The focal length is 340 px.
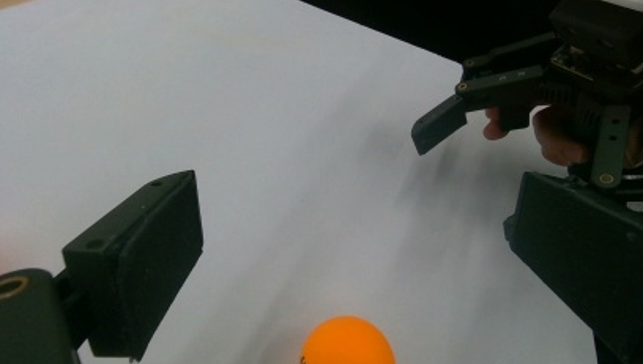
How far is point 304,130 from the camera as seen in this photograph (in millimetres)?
262

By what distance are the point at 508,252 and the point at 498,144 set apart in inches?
4.53

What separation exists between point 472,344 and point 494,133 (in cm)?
13.1

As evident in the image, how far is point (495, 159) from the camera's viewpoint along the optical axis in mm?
286

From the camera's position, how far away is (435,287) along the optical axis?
0.648 ft

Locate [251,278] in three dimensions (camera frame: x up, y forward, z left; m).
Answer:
(-0.050, 0.179, 0.037)

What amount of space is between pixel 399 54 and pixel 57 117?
0.315m

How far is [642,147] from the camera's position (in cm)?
16.3

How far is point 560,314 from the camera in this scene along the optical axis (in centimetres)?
20.2

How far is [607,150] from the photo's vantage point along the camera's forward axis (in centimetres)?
15.9

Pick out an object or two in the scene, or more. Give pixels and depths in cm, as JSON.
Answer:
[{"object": "orange ball", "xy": [347, 344], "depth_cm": 13.1}]

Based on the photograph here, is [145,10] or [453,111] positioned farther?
[145,10]

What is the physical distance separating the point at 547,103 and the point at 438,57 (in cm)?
20.7

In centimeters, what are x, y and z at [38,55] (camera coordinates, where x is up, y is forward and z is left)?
(9.6, 25.6, 21.6)

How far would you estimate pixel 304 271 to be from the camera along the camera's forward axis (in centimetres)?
18.8

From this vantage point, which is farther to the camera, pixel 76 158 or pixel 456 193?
pixel 456 193

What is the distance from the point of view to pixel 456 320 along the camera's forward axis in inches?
7.35

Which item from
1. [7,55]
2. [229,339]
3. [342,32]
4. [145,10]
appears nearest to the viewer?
[229,339]
